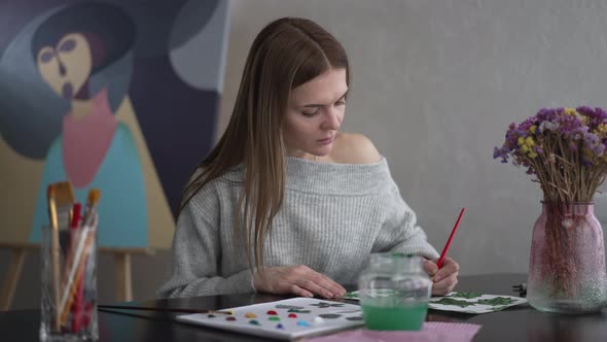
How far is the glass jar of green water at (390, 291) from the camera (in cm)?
96.9
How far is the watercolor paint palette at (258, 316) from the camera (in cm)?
108.1
